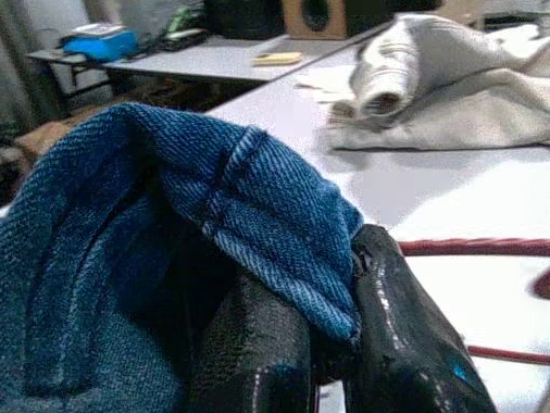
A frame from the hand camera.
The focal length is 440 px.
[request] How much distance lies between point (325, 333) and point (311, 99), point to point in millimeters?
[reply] 835
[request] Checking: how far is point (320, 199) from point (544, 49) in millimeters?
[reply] 734
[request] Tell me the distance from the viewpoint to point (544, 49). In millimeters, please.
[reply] 646
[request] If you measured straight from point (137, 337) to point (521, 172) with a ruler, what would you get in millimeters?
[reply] 558
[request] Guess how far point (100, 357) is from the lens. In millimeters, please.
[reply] 77
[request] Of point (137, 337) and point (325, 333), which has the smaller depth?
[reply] point (325, 333)
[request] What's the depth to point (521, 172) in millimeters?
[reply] 532
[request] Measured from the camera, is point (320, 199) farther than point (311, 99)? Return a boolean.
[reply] False
